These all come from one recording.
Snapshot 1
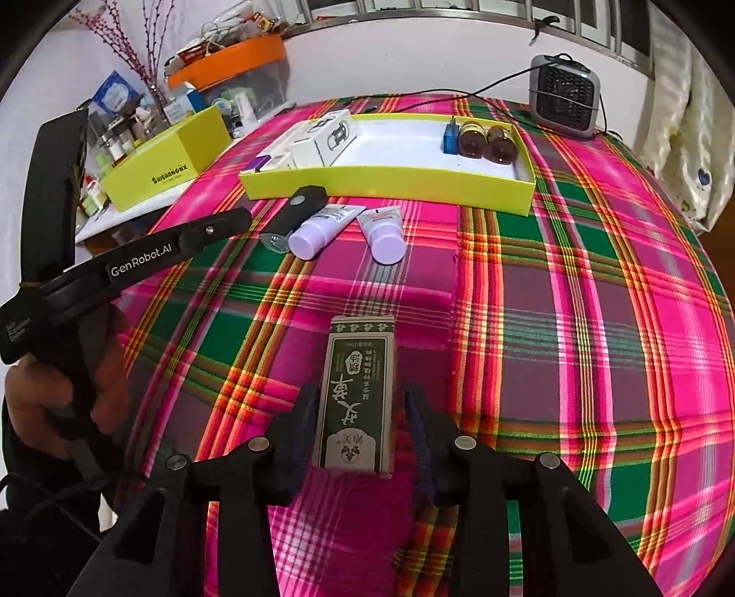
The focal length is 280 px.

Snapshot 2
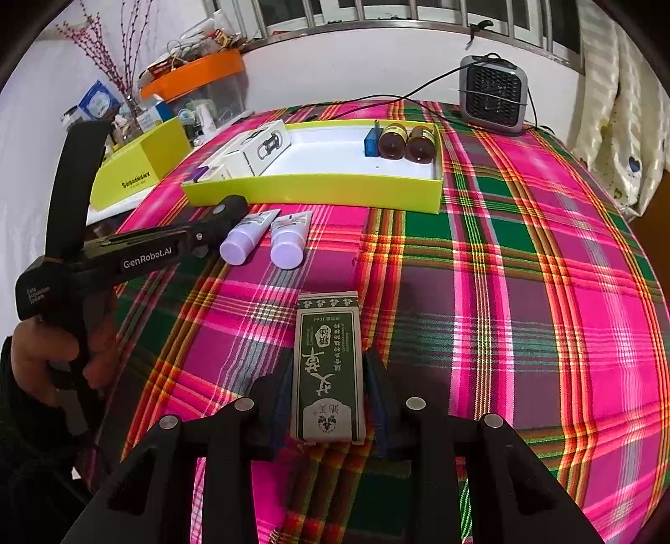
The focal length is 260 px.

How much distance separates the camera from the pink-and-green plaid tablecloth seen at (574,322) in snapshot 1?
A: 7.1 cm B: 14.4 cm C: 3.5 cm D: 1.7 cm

B

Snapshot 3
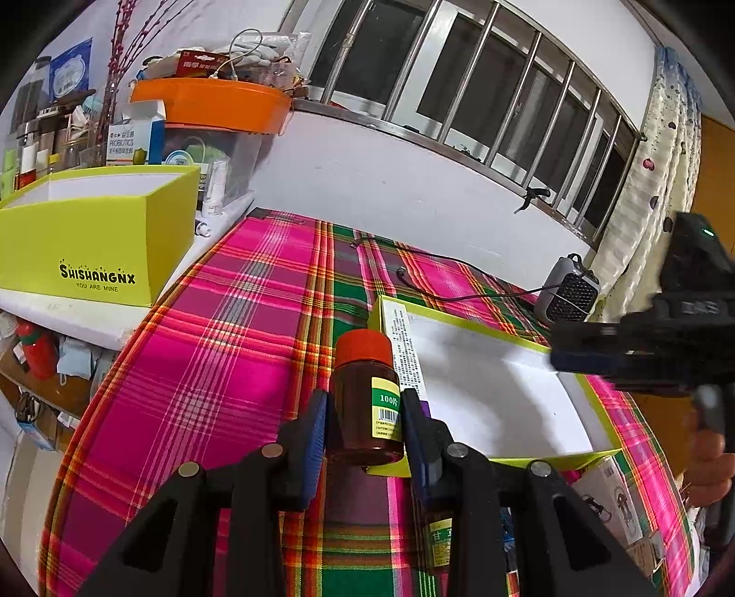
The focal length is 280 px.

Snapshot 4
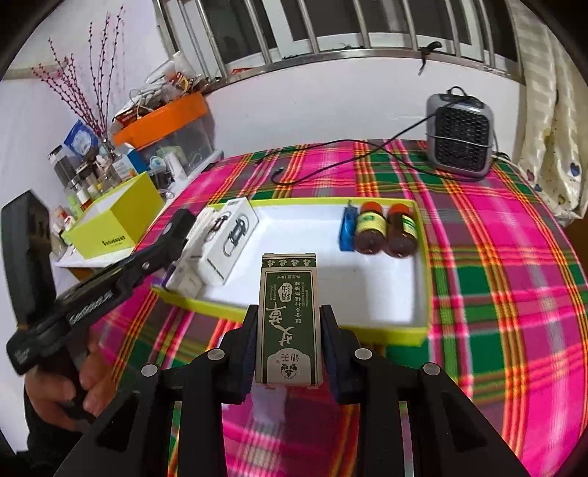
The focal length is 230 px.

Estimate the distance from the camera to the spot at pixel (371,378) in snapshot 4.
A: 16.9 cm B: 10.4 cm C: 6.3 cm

C

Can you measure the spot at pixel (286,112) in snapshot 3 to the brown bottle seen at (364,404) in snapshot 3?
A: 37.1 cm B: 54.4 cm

B

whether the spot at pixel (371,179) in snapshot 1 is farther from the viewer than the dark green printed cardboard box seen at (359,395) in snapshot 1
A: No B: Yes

B

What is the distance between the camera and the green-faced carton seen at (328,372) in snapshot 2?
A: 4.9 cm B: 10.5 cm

B

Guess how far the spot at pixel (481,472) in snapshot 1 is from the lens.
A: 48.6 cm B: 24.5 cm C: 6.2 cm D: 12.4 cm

C

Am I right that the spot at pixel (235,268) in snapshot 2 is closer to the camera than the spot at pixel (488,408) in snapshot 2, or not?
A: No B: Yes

A

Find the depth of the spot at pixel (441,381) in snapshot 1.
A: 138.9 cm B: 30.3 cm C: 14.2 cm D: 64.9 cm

C

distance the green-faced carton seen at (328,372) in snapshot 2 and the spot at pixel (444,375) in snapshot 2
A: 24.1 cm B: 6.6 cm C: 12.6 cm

B

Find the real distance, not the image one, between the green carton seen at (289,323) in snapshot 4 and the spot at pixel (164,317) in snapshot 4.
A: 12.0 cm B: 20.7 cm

B

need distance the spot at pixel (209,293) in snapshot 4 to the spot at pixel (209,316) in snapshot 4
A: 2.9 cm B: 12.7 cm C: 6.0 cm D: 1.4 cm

A

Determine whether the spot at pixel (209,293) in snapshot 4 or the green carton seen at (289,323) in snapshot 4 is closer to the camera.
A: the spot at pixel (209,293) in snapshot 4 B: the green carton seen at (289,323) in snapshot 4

B

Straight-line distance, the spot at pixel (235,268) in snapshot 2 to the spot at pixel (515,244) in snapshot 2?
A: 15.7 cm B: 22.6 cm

B

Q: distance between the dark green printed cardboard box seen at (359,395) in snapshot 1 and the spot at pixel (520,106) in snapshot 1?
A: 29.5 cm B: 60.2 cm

B

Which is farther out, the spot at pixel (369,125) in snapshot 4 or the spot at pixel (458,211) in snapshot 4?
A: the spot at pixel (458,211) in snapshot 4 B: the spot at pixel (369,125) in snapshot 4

B

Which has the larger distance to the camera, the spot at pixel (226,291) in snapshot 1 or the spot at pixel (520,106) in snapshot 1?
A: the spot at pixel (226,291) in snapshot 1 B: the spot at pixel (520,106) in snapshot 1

B

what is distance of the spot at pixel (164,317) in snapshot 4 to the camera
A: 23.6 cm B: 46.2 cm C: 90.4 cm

A

